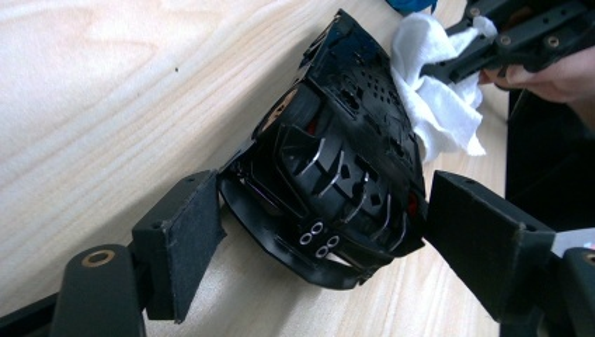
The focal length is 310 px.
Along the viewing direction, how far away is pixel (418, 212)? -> Around 9.8 cm.
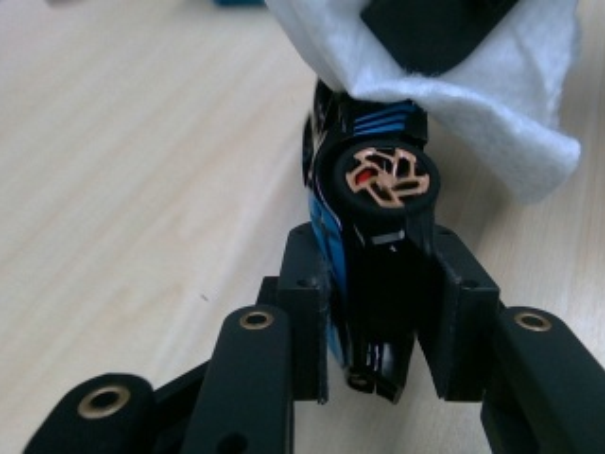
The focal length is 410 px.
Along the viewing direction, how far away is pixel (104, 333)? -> Around 15.6 cm.
